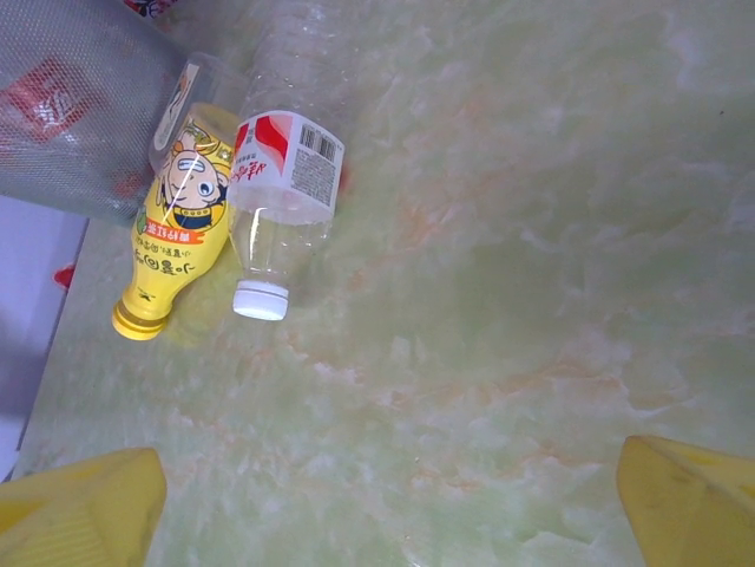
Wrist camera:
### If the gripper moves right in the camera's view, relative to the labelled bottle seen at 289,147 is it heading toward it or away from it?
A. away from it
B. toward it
A

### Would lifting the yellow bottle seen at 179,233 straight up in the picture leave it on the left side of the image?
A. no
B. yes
B

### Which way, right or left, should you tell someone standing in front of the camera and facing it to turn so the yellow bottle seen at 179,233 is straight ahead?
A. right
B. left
A

